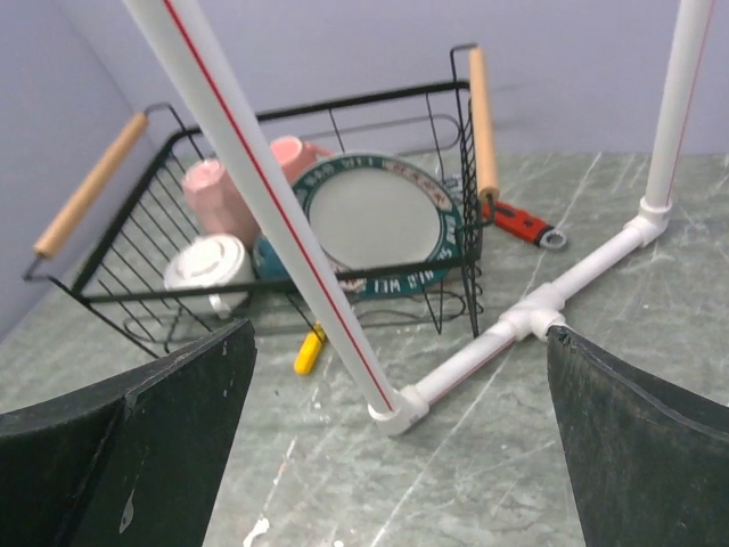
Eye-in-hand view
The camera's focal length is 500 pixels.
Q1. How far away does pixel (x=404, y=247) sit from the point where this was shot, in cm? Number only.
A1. 57.7

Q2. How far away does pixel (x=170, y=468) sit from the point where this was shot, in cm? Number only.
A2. 10.6

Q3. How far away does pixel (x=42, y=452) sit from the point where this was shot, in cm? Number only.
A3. 7.2

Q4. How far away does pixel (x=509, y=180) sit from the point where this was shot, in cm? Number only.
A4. 69.5

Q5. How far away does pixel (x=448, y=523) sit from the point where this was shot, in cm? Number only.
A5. 42.6

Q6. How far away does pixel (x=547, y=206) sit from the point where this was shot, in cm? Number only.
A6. 64.0

